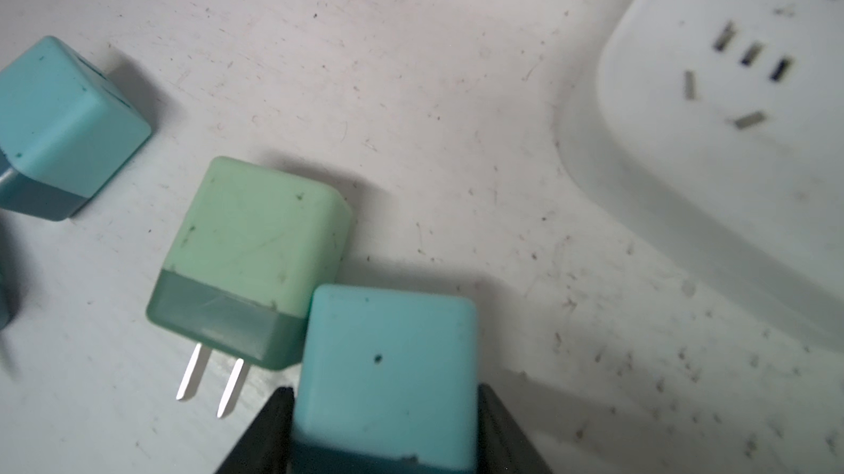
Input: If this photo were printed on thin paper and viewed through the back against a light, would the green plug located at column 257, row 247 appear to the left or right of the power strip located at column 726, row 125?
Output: right
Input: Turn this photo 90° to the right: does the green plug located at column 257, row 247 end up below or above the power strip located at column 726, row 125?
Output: above
